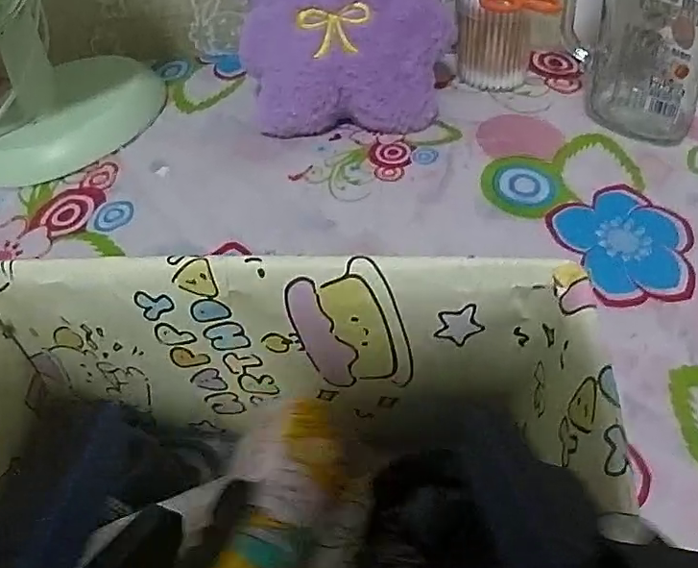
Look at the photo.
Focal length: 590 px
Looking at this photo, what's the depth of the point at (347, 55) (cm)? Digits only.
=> 33.2
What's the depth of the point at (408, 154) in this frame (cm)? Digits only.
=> 35.2
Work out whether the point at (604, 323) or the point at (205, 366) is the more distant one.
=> point at (604, 323)
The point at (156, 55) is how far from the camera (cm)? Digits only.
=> 48.6
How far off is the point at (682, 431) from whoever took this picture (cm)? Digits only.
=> 21.0
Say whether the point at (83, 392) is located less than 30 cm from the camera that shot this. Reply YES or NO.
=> YES
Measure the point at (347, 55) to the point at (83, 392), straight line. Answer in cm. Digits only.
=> 24.1
